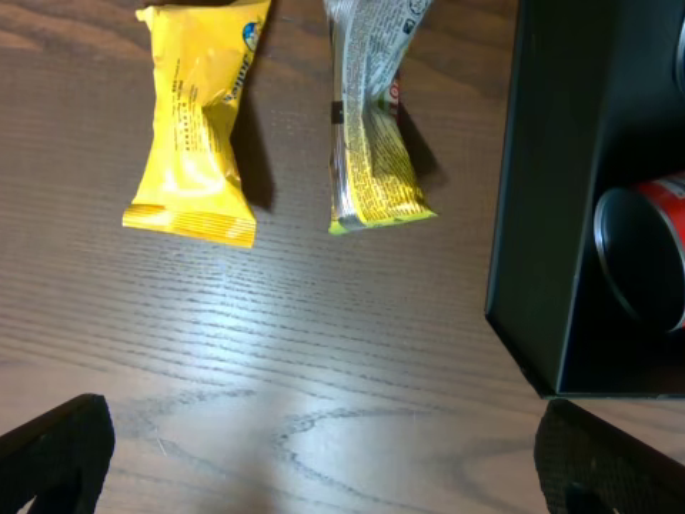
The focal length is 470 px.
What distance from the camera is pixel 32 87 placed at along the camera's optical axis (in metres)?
0.230

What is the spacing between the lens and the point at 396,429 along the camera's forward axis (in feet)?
0.942

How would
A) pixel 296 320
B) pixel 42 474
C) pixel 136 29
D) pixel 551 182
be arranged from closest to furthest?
pixel 42 474 → pixel 551 182 → pixel 136 29 → pixel 296 320

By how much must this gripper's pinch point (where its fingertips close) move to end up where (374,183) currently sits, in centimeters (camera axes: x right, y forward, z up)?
(2.0, 11.2, 6.6)

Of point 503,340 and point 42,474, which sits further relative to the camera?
point 503,340

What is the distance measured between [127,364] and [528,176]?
246 mm

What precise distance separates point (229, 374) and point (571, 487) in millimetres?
223

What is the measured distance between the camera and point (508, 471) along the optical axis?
296mm

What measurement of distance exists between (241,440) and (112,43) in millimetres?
238

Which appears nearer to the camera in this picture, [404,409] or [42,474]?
[42,474]

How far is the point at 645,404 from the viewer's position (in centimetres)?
28.1

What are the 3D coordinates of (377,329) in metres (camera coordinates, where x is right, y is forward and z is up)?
(0.020, 0.268, -0.041)

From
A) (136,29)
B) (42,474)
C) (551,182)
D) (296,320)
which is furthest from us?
(296,320)

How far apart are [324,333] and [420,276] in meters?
0.064

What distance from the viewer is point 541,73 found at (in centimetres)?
20.1

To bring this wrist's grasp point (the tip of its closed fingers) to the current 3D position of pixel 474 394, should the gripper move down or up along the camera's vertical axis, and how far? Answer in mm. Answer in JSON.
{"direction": "down", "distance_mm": 48}

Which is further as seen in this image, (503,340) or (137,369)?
(137,369)

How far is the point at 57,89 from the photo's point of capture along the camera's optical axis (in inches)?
9.07

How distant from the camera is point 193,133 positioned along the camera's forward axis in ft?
0.650

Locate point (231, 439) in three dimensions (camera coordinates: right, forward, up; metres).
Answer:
(-0.070, 0.290, -0.115)

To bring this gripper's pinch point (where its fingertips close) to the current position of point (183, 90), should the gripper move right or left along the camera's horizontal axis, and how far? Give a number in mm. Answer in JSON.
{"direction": "left", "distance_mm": 62}

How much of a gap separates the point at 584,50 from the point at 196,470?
30.8 centimetres

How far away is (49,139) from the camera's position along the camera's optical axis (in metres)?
0.237

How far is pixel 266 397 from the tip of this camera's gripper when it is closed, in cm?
19.8

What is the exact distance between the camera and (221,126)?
0.687 feet

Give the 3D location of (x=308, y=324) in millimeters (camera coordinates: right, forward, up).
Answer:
(-20, 267, -39)

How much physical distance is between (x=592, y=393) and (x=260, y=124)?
0.193 meters
